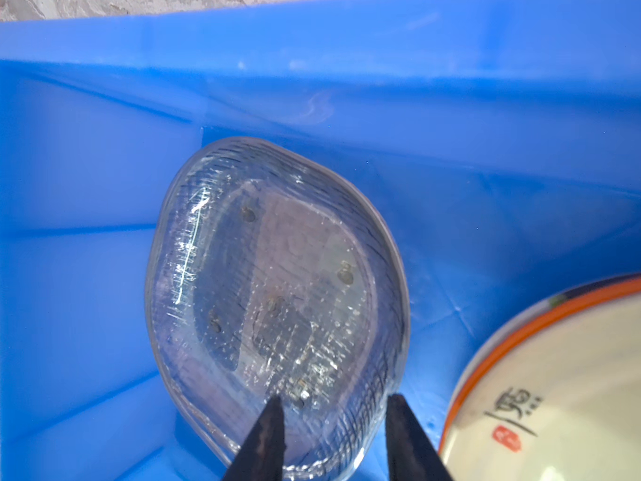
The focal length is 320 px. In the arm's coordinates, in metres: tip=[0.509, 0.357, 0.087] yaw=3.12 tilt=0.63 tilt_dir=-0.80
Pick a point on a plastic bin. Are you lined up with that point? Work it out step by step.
Plastic bin: pixel (368, 31)
Going straight down, the gripper lands at: (375, 365)
Gap right in the image ≈ 0.023 m, ignoring height (the point only appears left of the landing spot because of the viewpoint)
Gap up in the image ≈ 0.083 m
Image right, in the arm's axes = (cos(yaw), sin(yaw)) = (cos(3.12), sin(3.12)) = (-1.000, 0.022)
Image up, in the arm's axes = (-sin(yaw), cos(yaw)) = (-0.022, -1.000)
Move = gap right · image right + gap up · image up = 0.023 · (-1.000, 0.022) + 0.083 · (-0.022, -1.000) = (-0.025, -0.082) m
New position = tip + move = (0.509, 0.357) + (-0.025, -0.082) = (0.484, 0.275) m
Distance to move = √((-0.025)² + (-0.082)²) = 0.086 m
Lined up (within 0.02 m)? 0.086 ≥ 0.02, so no
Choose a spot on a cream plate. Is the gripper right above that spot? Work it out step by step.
Cream plate: pixel (637, 397)
Going straight down, the gripper lands at: (375, 365)
Gap right in the image ≈ 0.079 m
Gap up in the image ≈ 0.009 m, ignoring height (the point only appears below the landing spot because of the viewpoint)
Image right, in the arm's axes = (cos(yaw), sin(yaw)) = (cos(3.12), sin(3.12)) = (-1.000, 0.022)
Image up, in the arm's axes = (-sin(yaw), cos(yaw)) = (-0.022, -1.000)
Move = gap right · image right + gap up · image up = 0.079 · (-1.000, 0.022) + 0.009 · (-0.022, -1.000) = (-0.079, -0.007) m
New position = tip + move = (0.509, 0.357) + (-0.079, -0.007) = (0.430, 0.350) m
Distance to move = √((-0.079)² + (-0.007)²) = 0.079 m
Lined up (within 0.02 m)? 0.079 ≥ 0.02, so no
